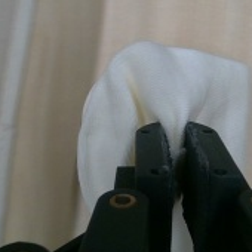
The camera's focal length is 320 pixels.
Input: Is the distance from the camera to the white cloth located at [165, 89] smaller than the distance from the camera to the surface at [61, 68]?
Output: yes
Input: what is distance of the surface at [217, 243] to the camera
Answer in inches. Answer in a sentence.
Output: The distance between the lens and the surface at [217, 243] is 3.0 inches.
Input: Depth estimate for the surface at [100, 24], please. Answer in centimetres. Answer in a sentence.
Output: The surface at [100, 24] sits 16.2 centimetres from the camera.
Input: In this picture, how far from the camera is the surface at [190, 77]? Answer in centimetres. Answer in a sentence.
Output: The camera sees the surface at [190, 77] at a depth of 12.5 centimetres.
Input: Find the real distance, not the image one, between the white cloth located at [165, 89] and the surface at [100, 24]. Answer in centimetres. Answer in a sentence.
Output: The distance separating the white cloth located at [165, 89] and the surface at [100, 24] is roughly 6.0 centimetres.
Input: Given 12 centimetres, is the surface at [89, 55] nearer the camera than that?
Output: no
